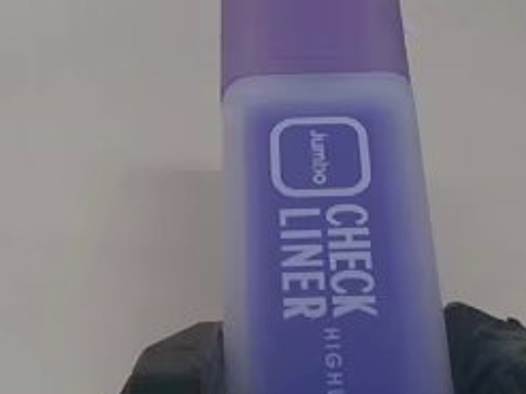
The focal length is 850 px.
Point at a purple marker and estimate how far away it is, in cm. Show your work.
Position in the image: (333, 316)
Endpoints: (225, 332), (443, 330)
Apparent size = √((443 - 225)² + (332 - 330)²) = 218 px
Actual size ≈ 2.3 cm
Distance = focal length · actual size / apparent size = 850 · 2.3 / 218 = 9.0 cm
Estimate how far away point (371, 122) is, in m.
0.104
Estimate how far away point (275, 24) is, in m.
0.115
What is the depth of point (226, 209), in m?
0.105
